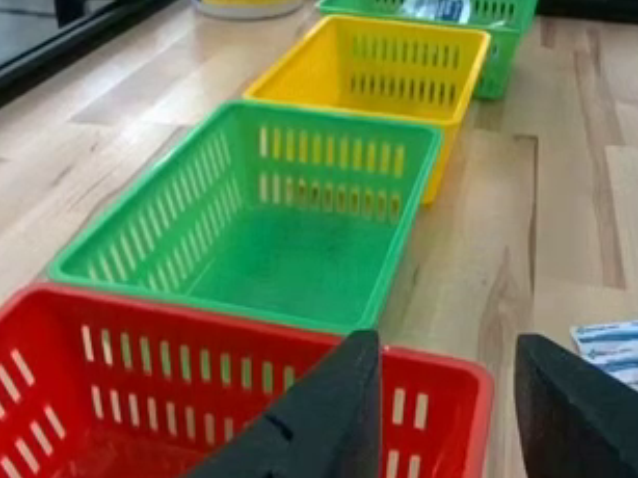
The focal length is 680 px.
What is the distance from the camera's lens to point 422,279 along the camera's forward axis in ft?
1.122

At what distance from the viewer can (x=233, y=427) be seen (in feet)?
0.809

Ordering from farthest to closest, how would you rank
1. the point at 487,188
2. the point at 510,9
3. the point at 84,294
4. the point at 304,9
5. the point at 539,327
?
1. the point at 304,9
2. the point at 510,9
3. the point at 487,188
4. the point at 539,327
5. the point at 84,294

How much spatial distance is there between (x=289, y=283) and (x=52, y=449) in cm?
13.0

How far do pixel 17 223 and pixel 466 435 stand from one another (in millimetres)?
302

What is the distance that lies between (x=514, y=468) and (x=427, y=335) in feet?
0.256

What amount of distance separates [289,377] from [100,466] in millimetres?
89

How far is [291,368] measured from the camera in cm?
22.4

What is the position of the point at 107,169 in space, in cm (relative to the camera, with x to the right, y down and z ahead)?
(-13.2, -4.4, 44.3)

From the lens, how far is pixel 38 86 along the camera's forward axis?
1.785ft

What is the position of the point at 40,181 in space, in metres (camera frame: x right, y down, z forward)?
(-0.169, -0.035, 0.432)

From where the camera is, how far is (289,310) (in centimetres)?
32.6

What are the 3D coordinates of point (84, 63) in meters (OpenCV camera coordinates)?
(-0.193, -0.146, 0.583)

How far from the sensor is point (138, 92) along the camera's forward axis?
537 mm

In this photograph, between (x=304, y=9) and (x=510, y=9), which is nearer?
(x=510, y=9)

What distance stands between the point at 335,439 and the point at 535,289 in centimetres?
28.4

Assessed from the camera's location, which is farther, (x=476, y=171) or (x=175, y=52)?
(x=175, y=52)

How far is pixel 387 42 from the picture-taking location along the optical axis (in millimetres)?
459

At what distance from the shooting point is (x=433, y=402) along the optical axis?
8.39 inches

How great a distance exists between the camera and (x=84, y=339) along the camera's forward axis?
0.814ft

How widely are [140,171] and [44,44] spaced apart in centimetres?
20.5

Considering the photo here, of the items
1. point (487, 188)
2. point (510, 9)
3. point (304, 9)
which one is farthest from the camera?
point (304, 9)

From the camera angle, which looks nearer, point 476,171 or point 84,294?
point 84,294
